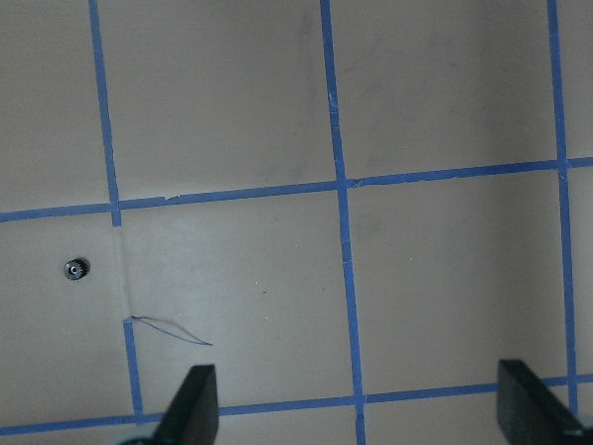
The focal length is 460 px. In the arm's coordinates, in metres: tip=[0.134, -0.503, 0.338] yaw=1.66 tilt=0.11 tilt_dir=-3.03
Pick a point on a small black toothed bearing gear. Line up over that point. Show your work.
Small black toothed bearing gear: at (75, 268)
Going straight down, the gripper lands at: (333, 260)
Error right in the image ≈ -0.281 m
Error up in the image ≈ -0.004 m
Image right, in the arm's axes = (cos(yaw), sin(yaw)) = (cos(1.66), sin(1.66)) = (-0.089, 0.996)
Image up, in the arm's axes = (-sin(yaw), cos(yaw)) = (-0.996, -0.089)
Move = error right × image right + error up × image up = -0.281 × (-0.089, 0.996) + (-0.004) × (-0.996, -0.089) = (0.029, -0.280) m
Goal = tip + move = (0.134, -0.503) + (0.029, -0.280) = (0.163, -0.783) m
Distance to move = √(0.029² + (-0.280)²) = 0.281 m
Lined up before moving (within 0.02 m)? 0.281 ≥ 0.02, so no
